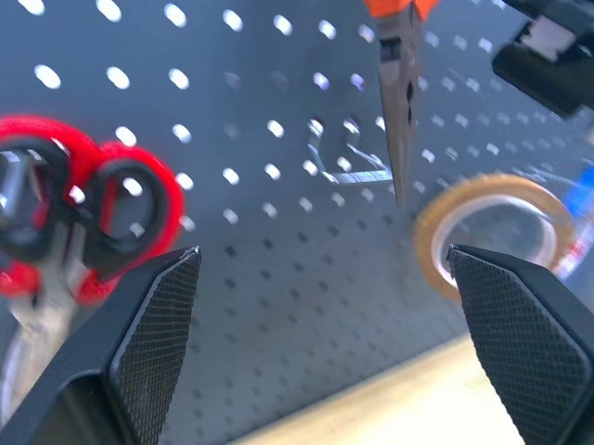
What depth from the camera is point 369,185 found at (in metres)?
0.225

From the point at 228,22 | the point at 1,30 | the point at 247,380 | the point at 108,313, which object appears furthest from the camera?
the point at 247,380

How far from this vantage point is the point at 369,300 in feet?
0.968

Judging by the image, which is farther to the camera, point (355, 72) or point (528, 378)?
point (355, 72)

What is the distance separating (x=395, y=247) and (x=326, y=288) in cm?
6.0

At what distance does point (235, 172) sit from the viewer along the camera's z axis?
0.595 feet

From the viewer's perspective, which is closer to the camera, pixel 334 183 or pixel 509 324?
pixel 509 324

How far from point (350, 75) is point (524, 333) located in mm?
150

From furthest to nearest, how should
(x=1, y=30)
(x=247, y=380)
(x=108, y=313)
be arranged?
(x=247, y=380)
(x=1, y=30)
(x=108, y=313)

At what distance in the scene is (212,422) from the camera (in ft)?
0.929

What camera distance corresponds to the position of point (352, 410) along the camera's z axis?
1.128 feet

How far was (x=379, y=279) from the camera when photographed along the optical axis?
28.4cm

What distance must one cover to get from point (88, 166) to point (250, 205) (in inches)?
3.12

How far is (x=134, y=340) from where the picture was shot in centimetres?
6.3

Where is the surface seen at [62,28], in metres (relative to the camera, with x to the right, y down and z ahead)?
(-0.083, -0.069, 0.127)

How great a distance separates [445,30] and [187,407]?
0.957 ft

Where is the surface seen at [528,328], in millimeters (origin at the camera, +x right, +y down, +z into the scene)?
(45, 20, 71)

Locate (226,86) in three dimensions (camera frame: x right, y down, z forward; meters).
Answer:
(-0.031, -0.061, 0.160)

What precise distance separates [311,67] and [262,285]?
5.14 inches

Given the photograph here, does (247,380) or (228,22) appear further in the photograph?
(247,380)

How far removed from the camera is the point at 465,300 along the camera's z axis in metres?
0.098

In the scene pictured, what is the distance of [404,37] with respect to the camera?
0.409 ft

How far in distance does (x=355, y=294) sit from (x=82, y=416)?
24.1 cm
